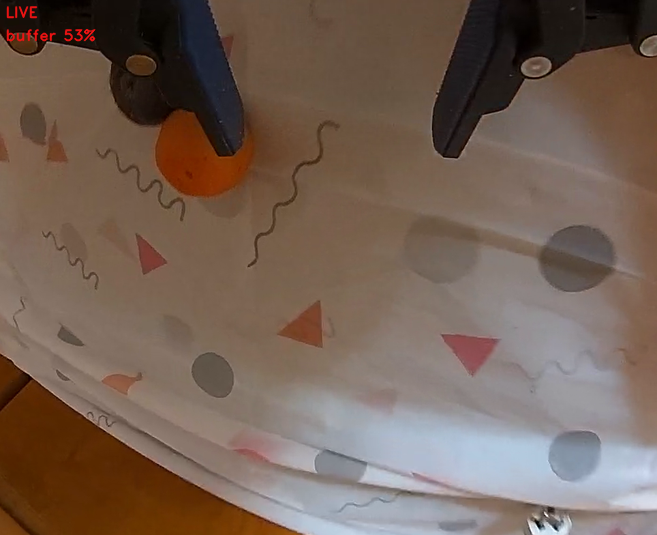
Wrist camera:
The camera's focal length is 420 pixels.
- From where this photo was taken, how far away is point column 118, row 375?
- 0.265 m
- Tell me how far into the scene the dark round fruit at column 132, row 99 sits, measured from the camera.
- 0.152 m
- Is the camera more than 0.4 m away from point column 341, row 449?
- nope
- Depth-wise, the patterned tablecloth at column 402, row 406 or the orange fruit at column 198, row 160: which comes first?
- the orange fruit
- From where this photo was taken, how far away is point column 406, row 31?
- 0.123 m
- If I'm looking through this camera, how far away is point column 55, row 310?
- 0.281 m
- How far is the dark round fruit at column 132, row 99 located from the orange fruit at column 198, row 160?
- 0.045 m
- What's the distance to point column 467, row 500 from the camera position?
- 0.247 m
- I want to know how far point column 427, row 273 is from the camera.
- 0.169 m
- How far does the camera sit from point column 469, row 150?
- 0.137 m
